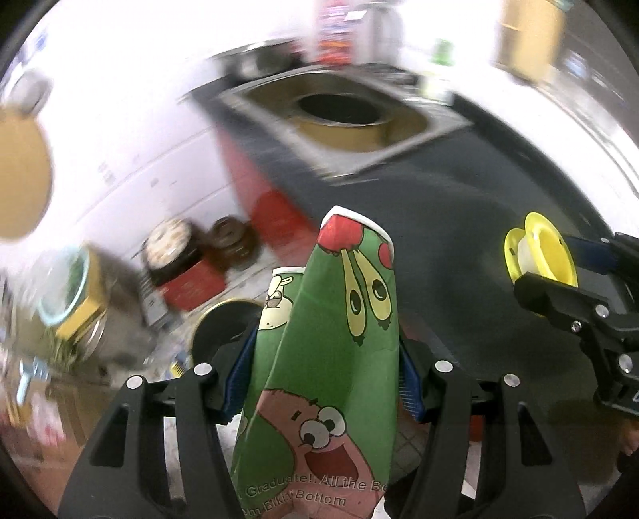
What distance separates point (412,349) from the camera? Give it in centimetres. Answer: The distance between the lens and point (412,349) is 8.9 centimetres.
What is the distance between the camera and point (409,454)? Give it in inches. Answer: Point (409,454) has a depth from the camera of 27.0 inches.
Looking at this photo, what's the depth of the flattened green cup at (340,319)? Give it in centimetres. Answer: The depth of the flattened green cup at (340,319) is 8.6 centimetres.
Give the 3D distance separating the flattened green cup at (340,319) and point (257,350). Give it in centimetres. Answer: Straight-line distance, the flattened green cup at (340,319) to point (257,350): 3.3 centimetres.
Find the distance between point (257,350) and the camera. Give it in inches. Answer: The z-distance from the camera to point (257,350) is 3.3 inches.
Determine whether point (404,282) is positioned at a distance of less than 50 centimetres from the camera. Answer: Yes
